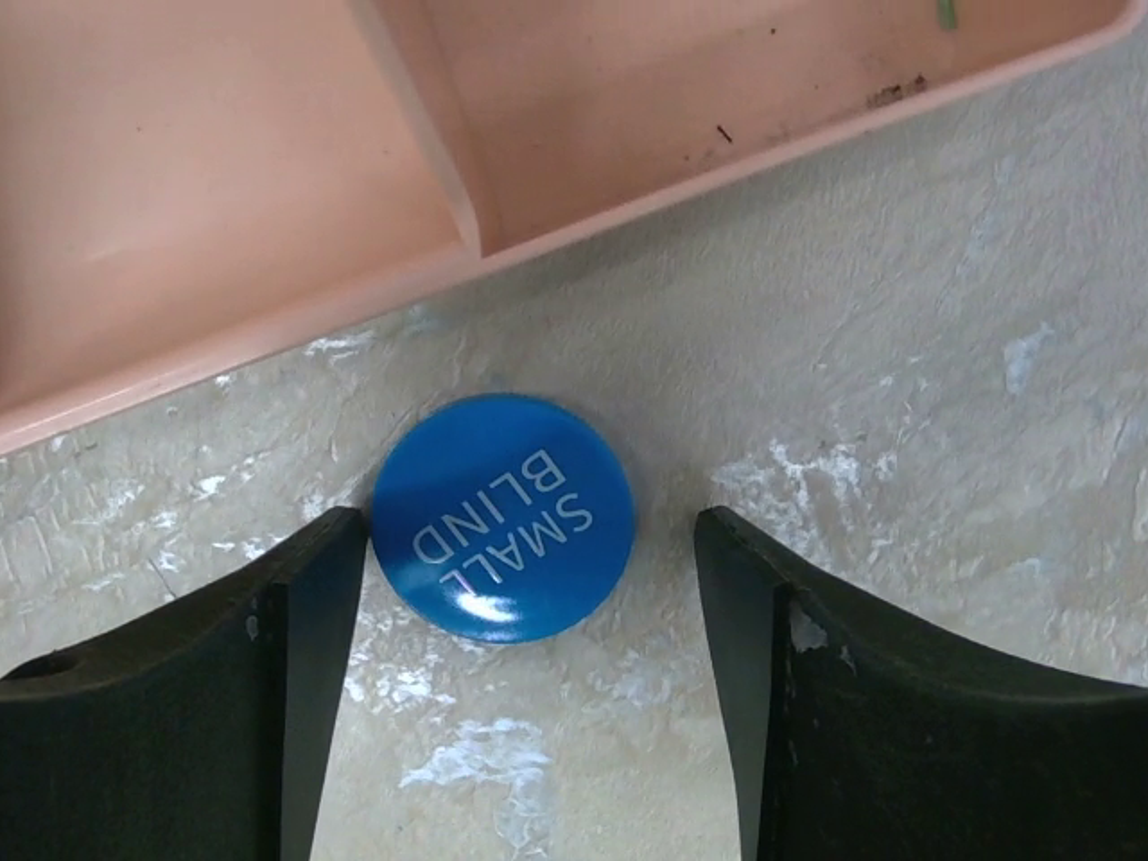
the blue round button width, estimated: 5.0 centimetres
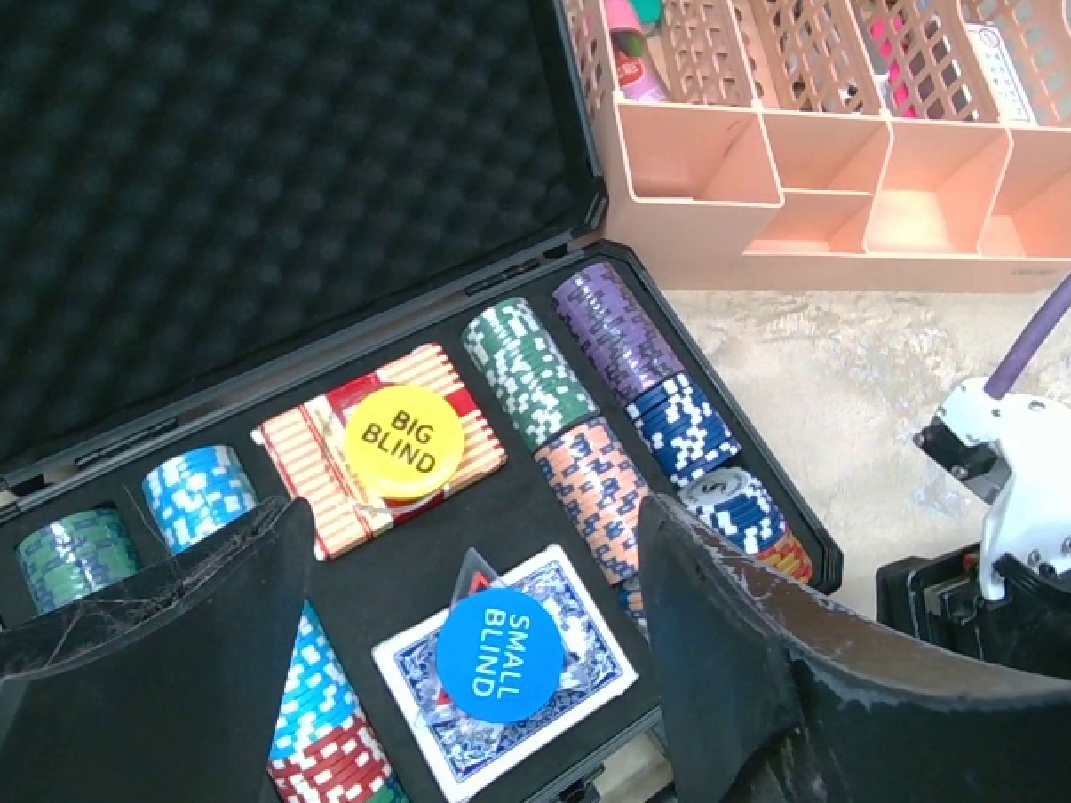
the yellow BIG BLIND button at (404, 430) width, estimated: 4.9 centimetres
